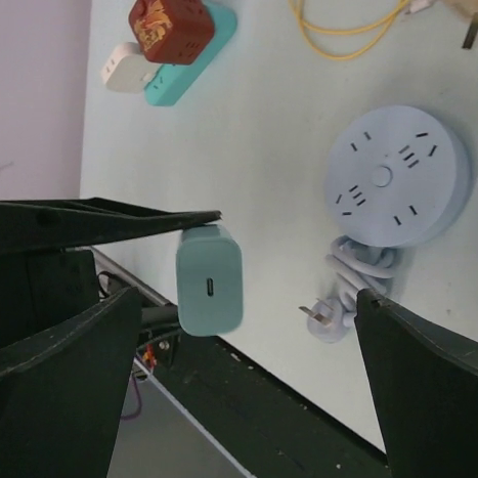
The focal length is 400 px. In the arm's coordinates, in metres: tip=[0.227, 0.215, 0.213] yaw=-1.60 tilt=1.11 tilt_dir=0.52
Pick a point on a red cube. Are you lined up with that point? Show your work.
Red cube: pixel (165, 26)
Going straight down, the gripper lands at: (449, 267)
Error right in the image ≈ -0.215 m
Error up in the image ≈ 0.219 m
Image right, in the arm's axes = (cos(yaw), sin(yaw)) = (cos(-1.60), sin(-1.60)) = (-0.029, -1.000)
Image up, in the arm's axes = (-sin(yaw), cos(yaw)) = (1.000, -0.029)
Move = error right * image right + error up * image up = -0.215 * (-0.029, -1.000) + 0.219 * (1.000, -0.029) = (0.225, 0.209) m
Goal = tip + move = (0.227, 0.215) + (0.225, 0.209) = (0.452, 0.424) m
Length of the move = sqrt(0.225^2 + 0.209^2) = 0.307 m
Lined up (within 0.02 m)? 0.307 >= 0.02, so no
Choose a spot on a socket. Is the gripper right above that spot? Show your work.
Socket: pixel (397, 174)
Going straight down, the gripper lands at: (449, 267)
Error right in the image ≈ -0.023 m
Error up in the image ≈ 0.065 m
Image right, in the arm's axes = (cos(yaw), sin(yaw)) = (cos(-1.60), sin(-1.60)) = (-0.029, -1.000)
Image up, in the arm's axes = (-sin(yaw), cos(yaw)) = (1.000, -0.029)
Move = error right * image right + error up * image up = -0.023 * (-0.029, -1.000) + 0.065 * (1.000, -0.029) = (0.066, 0.021) m
Goal = tip + move = (0.227, 0.215) + (0.066, 0.021) = (0.293, 0.236) m
Length of the move = sqrt(0.066^2 + 0.021^2) = 0.069 m
Lined up (within 0.02 m)? 0.069 >= 0.02, so no
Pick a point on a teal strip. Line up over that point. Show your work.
Teal strip: pixel (170, 84)
Going straight down, the gripper lands at: (449, 267)
Error right in the image ≈ -0.299 m
Error up in the image ≈ 0.204 m
Image right, in the arm's axes = (cos(yaw), sin(yaw)) = (cos(-1.60), sin(-1.60)) = (-0.029, -1.000)
Image up, in the arm's axes = (-sin(yaw), cos(yaw)) = (1.000, -0.029)
Move = error right * image right + error up * image up = -0.299 * (-0.029, -1.000) + 0.204 * (1.000, -0.029) = (0.213, 0.293) m
Goal = tip + move = (0.227, 0.215) + (0.213, 0.293) = (0.440, 0.508) m
Length of the move = sqrt(0.213^2 + 0.293^2) = 0.362 m
Lined up before moving (within 0.02 m)? 0.362 >= 0.02, so no
